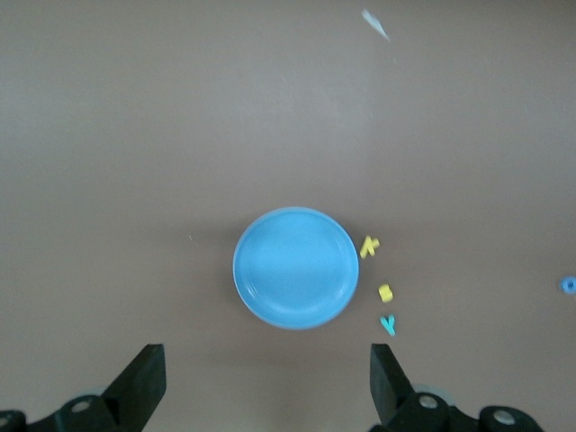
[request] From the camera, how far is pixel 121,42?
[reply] 52.3 centimeters
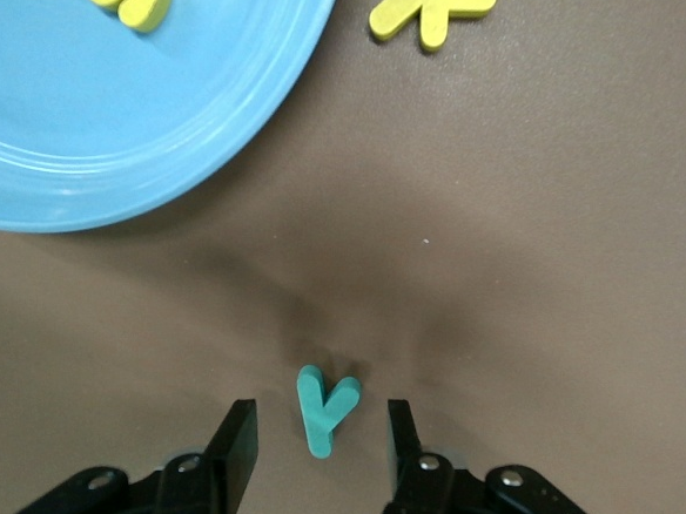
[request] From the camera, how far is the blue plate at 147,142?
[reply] 14.7 centimeters
